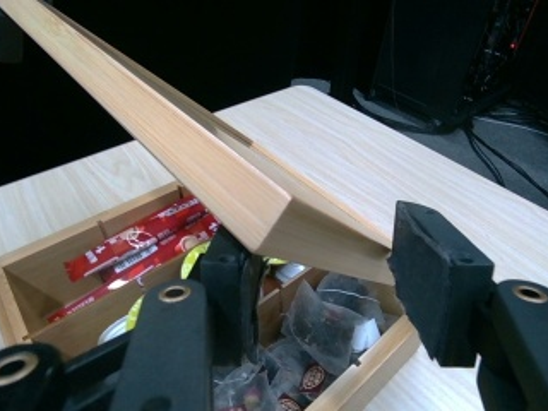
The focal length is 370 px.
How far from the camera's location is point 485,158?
1.605 m

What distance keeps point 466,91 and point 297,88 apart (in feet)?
4.325

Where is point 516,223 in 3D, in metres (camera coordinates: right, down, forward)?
(0.278, 0.021, 0.408)

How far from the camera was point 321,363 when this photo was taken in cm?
22.5

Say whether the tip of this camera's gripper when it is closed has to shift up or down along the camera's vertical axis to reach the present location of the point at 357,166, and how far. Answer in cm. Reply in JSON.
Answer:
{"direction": "up", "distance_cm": 5.7}

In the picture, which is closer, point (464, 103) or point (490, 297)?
point (490, 297)

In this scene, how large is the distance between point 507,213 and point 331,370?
32.5cm

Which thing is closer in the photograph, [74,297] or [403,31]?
[74,297]

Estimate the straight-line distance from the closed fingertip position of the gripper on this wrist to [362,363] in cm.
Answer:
13.8

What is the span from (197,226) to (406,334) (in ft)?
0.556

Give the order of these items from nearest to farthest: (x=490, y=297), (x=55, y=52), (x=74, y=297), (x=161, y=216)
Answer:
(x=490, y=297), (x=55, y=52), (x=161, y=216), (x=74, y=297)

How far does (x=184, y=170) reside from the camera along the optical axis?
0.270 feet

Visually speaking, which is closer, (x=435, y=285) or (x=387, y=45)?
(x=435, y=285)

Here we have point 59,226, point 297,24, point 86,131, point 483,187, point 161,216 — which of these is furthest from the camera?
point 297,24

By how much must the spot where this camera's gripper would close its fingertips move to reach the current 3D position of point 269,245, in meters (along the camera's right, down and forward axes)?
(-0.016, 0.001, -0.040)

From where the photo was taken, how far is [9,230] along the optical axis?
1.298 feet

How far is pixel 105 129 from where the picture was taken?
0.964 meters

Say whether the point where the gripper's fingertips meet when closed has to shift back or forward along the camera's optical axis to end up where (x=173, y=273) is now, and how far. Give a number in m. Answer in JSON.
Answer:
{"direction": "forward", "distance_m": 0.162}

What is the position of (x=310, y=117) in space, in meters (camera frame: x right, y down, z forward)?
(0.058, -0.137, 0.577)

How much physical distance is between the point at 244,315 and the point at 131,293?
0.213 m

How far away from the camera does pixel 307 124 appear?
560 mm

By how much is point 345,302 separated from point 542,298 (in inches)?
7.95

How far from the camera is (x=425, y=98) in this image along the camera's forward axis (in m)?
1.687

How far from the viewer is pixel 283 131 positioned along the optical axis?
1.787 feet

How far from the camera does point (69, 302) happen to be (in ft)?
1.040

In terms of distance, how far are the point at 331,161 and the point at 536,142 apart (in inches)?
68.00

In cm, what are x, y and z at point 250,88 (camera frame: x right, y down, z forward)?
(-8.1, -42.1, 134.0)
